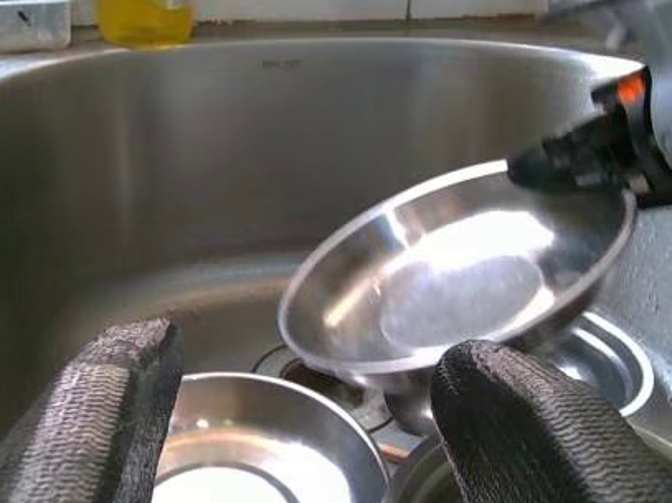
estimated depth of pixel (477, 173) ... 400 mm
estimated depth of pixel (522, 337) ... 280 mm
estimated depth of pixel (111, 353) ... 79 mm
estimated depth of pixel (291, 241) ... 558 mm
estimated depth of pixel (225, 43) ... 486 mm
